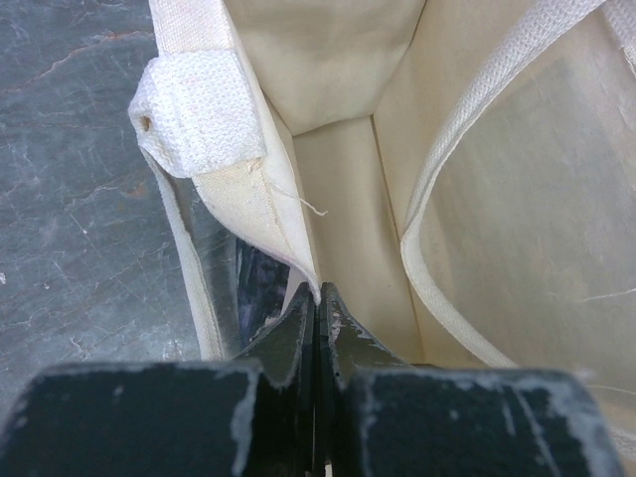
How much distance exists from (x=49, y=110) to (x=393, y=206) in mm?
327

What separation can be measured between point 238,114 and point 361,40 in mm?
177

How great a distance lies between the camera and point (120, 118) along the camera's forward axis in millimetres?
349

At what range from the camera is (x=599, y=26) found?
0.165 meters

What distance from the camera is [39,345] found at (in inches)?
12.29

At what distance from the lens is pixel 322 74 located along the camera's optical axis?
29.6cm

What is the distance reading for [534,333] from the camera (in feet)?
0.735

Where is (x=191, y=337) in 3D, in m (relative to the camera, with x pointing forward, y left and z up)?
(0.338, 0.116, -0.087)

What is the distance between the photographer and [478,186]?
25.2 centimetres

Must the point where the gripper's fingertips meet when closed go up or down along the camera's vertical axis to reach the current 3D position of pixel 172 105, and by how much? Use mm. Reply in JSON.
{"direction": "up", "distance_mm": 60}

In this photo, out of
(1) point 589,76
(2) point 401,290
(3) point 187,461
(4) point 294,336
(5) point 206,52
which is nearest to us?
(3) point 187,461

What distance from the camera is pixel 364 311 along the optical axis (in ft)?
1.267

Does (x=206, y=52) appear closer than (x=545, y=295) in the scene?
Yes

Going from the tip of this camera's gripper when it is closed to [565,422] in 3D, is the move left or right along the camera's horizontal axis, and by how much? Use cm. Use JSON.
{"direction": "right", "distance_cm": 2.2}

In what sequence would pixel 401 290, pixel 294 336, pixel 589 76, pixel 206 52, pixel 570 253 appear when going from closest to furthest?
pixel 294 336
pixel 206 52
pixel 589 76
pixel 570 253
pixel 401 290

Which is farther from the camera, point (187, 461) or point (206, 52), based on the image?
point (206, 52)

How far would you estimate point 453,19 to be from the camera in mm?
228

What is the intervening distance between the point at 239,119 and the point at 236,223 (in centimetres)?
3.4

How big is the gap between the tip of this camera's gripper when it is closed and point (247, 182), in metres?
0.048

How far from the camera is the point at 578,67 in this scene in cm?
17.4

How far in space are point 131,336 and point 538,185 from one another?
32.5 centimetres

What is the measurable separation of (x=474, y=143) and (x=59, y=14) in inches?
14.99

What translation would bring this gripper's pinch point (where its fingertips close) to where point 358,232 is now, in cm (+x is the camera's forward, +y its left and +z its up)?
(25.0, -3.8, 2.5)

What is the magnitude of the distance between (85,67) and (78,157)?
8.6 centimetres

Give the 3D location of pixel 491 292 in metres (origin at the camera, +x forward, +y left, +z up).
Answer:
(0.260, -0.113, -0.037)

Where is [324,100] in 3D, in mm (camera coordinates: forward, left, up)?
(335, 0, 118)

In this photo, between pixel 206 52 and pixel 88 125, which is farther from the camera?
pixel 88 125
